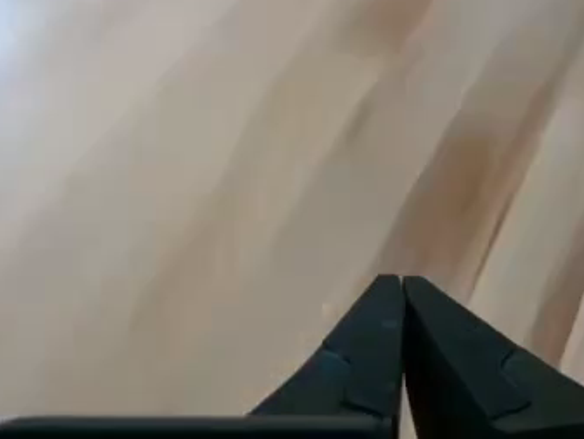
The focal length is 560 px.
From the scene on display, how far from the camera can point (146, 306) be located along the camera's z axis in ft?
0.773

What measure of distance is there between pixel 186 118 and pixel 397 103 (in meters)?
0.108

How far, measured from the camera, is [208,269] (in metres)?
0.244

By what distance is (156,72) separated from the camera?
295 mm

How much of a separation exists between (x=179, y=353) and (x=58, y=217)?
0.082 meters

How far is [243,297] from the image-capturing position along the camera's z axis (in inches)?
9.35

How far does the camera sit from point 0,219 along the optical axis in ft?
0.831

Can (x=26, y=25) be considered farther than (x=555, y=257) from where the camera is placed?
Yes

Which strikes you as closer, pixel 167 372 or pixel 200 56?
pixel 167 372

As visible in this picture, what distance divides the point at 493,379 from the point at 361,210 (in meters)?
0.196

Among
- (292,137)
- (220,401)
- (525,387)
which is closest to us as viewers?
(525,387)

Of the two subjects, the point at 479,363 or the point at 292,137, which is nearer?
the point at 479,363

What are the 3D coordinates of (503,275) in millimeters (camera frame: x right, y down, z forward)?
(95, 25, 243)

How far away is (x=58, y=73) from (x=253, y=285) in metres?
0.152

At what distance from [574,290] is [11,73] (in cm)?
28.9

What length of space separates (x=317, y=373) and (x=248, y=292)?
0.571ft

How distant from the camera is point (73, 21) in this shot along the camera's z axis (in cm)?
31.1

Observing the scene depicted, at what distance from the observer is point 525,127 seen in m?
0.284

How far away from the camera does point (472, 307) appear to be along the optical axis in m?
0.236

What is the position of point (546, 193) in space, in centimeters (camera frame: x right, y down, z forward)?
(12.6, -1.3, 26.4)

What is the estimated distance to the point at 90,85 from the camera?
11.39 inches

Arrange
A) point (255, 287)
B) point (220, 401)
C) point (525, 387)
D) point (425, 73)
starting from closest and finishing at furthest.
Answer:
1. point (525, 387)
2. point (220, 401)
3. point (255, 287)
4. point (425, 73)

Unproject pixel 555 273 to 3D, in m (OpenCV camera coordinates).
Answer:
(0.120, 0.025, 0.244)
